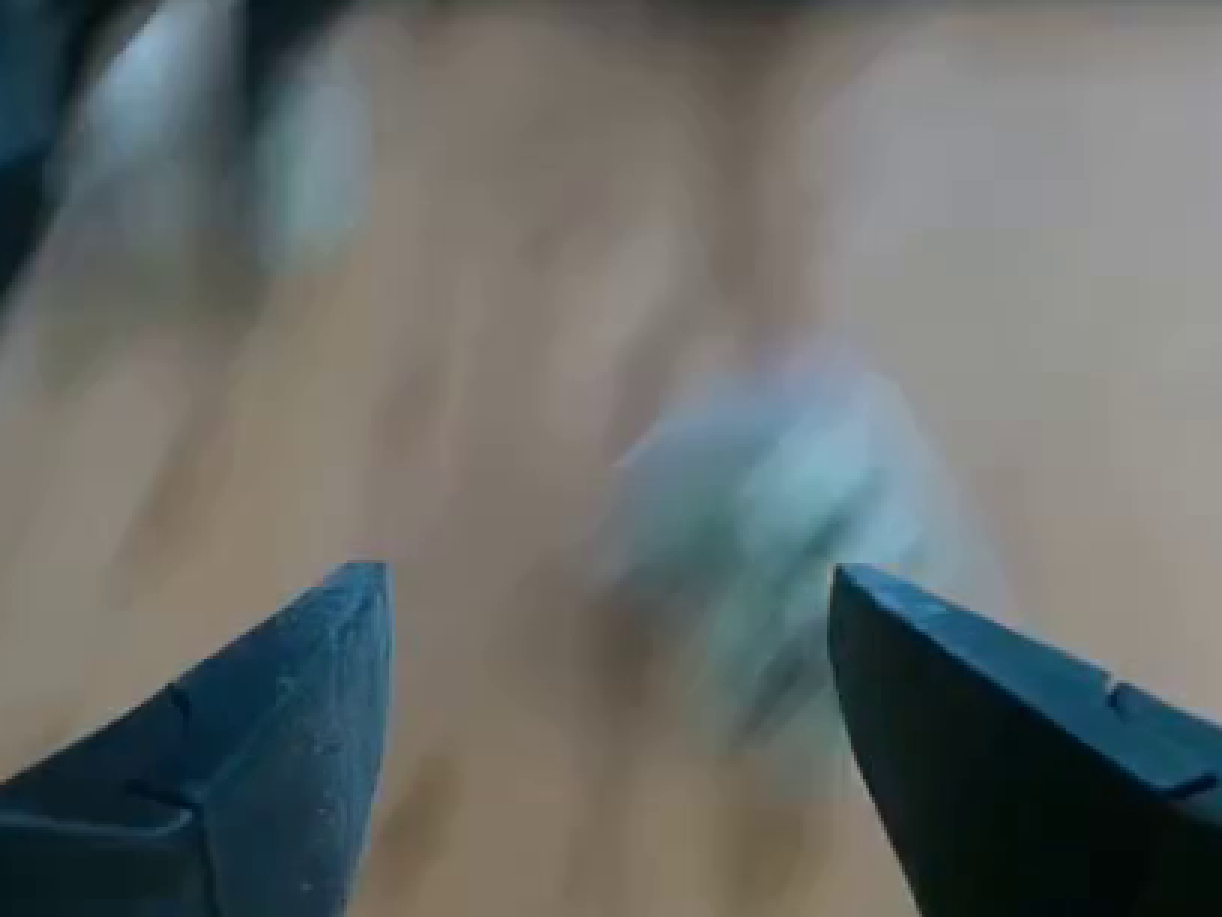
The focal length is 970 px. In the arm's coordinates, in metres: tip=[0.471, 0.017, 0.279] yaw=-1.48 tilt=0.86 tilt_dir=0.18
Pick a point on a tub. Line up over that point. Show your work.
Tub: pixel (771, 504)
Spot straight below the gripper: (631, 852)
Error right in the picture ≈ 0.065 m
Error up in the picture ≈ 0.135 m
Picture right, in the arm's axes = (cos(yaw), sin(yaw)) = (cos(-1.48), sin(-1.48)) = (0.091, -0.996)
Picture up, in the arm's axes = (-sin(yaw), cos(yaw)) = (0.996, 0.091)
Move = error right * picture right + error up * picture up = 0.065 * (0.091, -0.996) + 0.135 * (0.996, 0.091) = (0.140, -0.052) m
Target = tip + move = (0.471, 0.017) + (0.140, -0.052) = (0.611, -0.035) m
Length of the move = sqrt(0.140^2 + (-0.052)^2) = 0.149 m
Lined up before moving (within 0.02 m)? 0.149 >= 0.02, so no
